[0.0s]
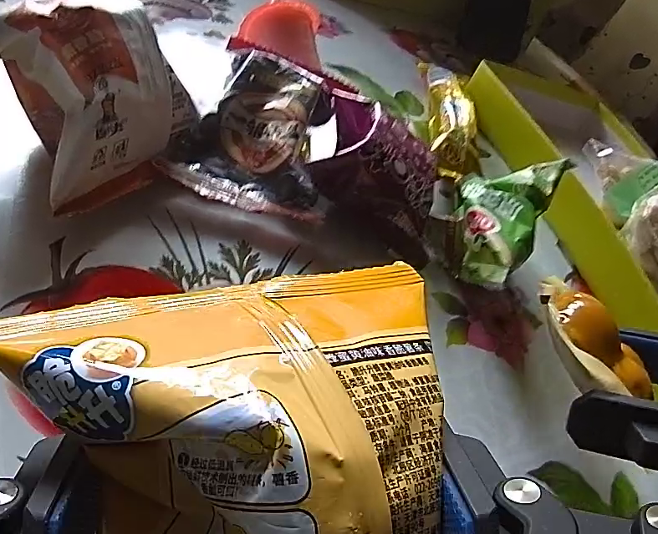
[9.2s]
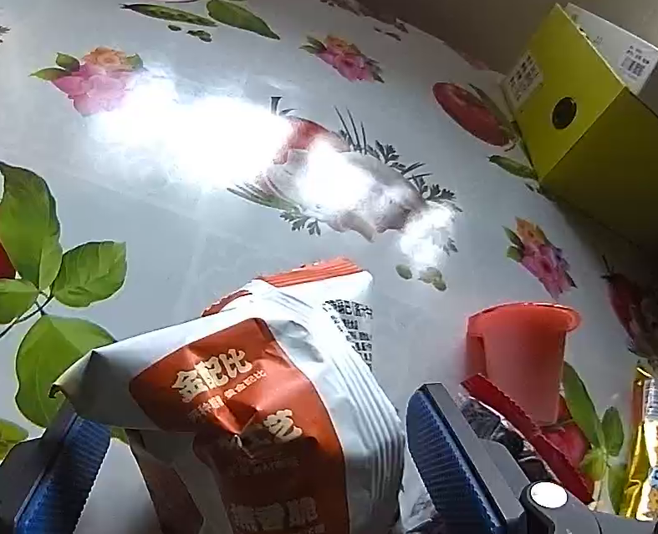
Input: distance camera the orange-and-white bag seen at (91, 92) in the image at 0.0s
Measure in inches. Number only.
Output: 5.8
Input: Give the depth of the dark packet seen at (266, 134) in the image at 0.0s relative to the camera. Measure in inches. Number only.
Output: 8.1
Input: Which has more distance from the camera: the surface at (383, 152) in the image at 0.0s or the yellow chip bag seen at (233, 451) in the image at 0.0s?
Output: surface at (383, 152) in the image at 0.0s
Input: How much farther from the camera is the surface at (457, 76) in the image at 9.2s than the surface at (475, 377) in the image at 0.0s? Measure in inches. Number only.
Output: 8.1
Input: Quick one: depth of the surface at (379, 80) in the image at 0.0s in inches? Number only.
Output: 12.4
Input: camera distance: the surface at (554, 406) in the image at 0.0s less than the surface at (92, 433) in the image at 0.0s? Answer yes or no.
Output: No.
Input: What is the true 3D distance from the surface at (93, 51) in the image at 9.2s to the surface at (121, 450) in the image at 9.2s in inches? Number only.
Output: 7.3
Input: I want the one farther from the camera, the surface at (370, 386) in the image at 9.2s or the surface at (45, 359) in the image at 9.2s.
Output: surface at (45, 359) in the image at 9.2s
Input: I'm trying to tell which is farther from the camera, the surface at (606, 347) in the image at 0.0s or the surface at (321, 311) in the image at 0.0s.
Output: surface at (606, 347) in the image at 0.0s
